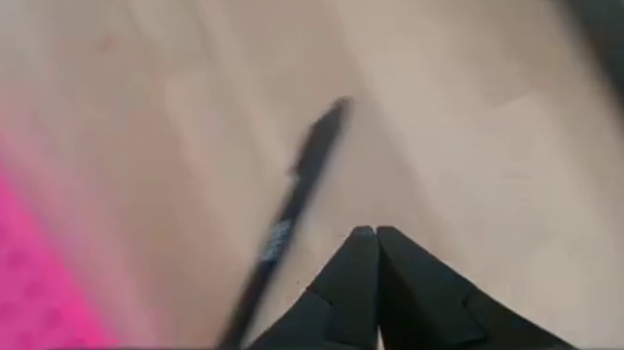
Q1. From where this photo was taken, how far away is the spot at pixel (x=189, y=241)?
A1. I'd say 22.5 cm.

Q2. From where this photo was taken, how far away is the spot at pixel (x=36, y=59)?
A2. I'd say 24.2 cm.

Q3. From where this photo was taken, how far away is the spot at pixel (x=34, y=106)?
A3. I'd say 23.9 cm.

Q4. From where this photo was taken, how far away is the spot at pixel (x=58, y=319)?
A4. I'd say 22.1 cm.

